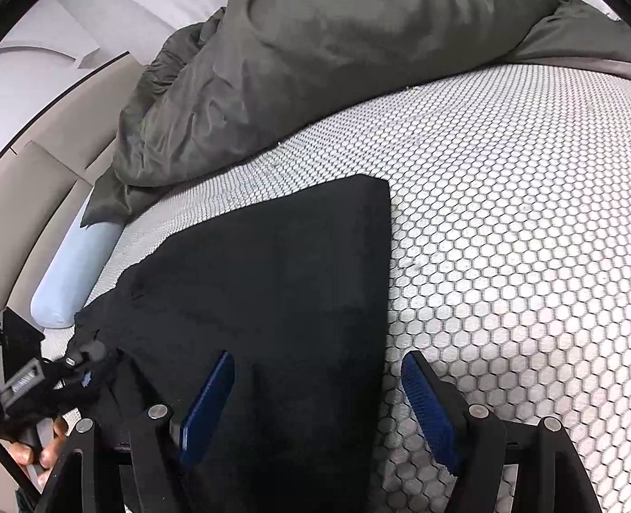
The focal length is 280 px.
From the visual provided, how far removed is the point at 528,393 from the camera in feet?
0.320

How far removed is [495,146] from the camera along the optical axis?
0.216 m

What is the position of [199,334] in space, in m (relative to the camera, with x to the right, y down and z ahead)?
(-0.092, 0.060, 0.202)

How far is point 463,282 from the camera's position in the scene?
0.512 feet

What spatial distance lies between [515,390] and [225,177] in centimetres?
51.4

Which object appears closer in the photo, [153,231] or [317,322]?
[317,322]

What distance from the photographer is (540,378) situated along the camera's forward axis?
3.88 inches

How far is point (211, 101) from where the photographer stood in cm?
44.2

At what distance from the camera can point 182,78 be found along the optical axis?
1.621 ft

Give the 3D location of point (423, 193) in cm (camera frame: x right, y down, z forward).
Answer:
(9.1, -5.5, 22.1)

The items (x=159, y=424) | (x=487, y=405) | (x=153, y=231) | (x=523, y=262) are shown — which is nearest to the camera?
(x=159, y=424)

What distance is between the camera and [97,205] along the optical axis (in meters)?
0.630

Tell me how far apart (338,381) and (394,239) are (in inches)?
4.47

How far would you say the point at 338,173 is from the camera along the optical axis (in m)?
0.297

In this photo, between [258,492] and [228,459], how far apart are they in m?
0.027

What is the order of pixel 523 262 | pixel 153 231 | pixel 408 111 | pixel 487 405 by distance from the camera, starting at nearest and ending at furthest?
pixel 487 405 → pixel 523 262 → pixel 408 111 → pixel 153 231

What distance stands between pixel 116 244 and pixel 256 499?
829mm

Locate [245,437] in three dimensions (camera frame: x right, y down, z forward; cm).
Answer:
(-4.0, 10.2, 13.2)

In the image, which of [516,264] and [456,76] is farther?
[456,76]

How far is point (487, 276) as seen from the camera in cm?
15.0

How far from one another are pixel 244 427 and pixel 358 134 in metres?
0.343

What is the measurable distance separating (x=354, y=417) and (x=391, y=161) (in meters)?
0.236

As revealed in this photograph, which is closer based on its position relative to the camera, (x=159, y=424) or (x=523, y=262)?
(x=159, y=424)
